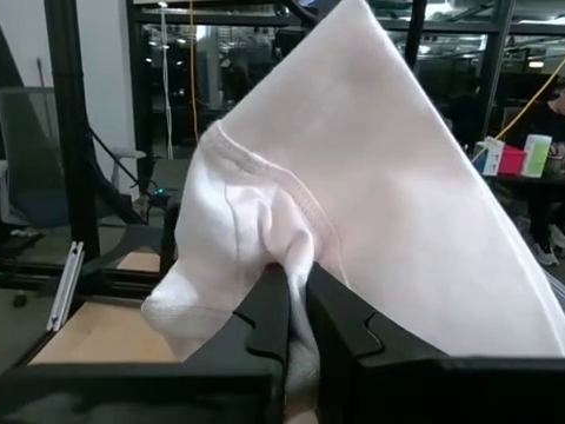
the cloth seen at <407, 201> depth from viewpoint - 132 mm.
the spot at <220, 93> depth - 3576 mm.
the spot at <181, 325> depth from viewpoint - 116 mm.
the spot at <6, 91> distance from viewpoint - 2019 mm.
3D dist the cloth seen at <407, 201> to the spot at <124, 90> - 3624 mm.
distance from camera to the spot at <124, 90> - 3281 mm.
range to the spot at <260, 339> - 63 mm.
